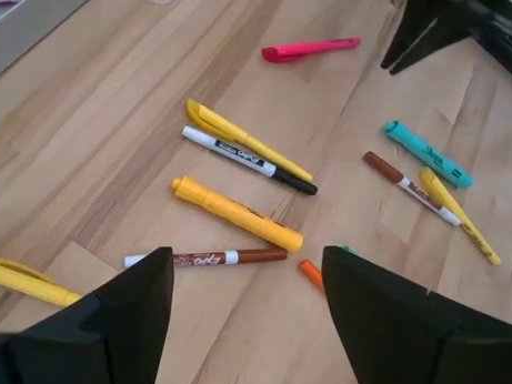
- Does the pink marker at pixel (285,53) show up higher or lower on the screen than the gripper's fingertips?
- higher
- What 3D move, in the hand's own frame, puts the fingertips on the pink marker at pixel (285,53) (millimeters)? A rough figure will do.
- right by 58 mm, up by 74 mm, forward by 302 mm
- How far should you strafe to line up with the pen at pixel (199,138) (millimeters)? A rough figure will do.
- left by 27 mm
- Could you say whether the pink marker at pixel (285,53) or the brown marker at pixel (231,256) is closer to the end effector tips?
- the brown marker
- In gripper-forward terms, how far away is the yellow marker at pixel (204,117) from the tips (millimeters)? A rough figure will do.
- around 229 mm
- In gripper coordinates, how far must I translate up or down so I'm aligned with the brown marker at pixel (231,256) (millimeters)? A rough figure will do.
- down by 86 mm
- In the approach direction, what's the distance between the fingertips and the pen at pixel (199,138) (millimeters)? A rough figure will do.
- around 216 mm
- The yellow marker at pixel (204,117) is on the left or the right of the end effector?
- left
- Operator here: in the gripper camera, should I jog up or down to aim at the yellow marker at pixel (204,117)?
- up
